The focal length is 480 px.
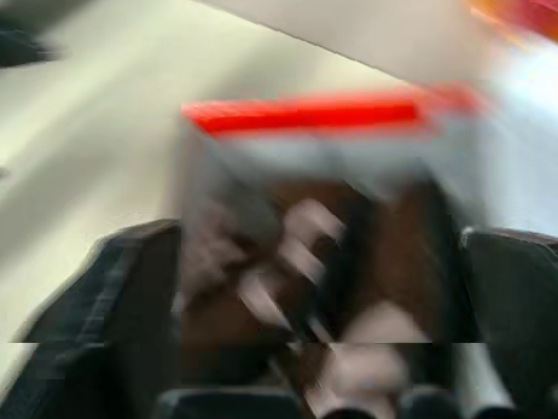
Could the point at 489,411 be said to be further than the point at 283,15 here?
No

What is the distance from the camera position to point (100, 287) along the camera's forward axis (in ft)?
0.219

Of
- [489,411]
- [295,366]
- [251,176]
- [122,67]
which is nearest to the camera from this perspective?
[489,411]

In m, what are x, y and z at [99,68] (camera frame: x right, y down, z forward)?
(-0.148, -0.118, 0.400)

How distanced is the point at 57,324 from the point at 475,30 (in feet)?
1.086

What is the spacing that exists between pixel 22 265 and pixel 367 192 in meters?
0.235

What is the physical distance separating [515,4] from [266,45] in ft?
0.568

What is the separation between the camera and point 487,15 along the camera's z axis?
0.317 metres

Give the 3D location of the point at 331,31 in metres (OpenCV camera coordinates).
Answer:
(0.039, -0.132, 0.355)

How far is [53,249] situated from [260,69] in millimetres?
191

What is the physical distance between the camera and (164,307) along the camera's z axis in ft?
0.276

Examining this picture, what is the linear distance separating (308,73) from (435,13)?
0.326 feet

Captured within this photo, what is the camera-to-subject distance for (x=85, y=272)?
0.071m

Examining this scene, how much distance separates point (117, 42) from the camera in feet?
1.345

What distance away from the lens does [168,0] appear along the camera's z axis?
420 millimetres

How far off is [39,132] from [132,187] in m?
0.115

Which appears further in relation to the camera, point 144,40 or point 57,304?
point 144,40

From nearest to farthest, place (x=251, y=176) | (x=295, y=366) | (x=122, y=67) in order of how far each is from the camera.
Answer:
(x=295, y=366) < (x=251, y=176) < (x=122, y=67)

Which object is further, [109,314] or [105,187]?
[105,187]

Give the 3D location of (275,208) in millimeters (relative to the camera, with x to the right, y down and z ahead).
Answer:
(-1, -1, 265)

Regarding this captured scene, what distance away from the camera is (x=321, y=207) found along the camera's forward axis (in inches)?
10.06

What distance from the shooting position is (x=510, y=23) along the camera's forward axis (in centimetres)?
30.5

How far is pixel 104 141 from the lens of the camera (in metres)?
0.358
